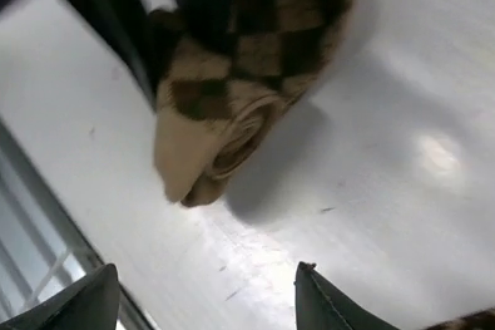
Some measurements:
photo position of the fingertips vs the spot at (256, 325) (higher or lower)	higher
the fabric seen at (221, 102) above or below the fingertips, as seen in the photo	above
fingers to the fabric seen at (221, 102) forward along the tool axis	3.7 in
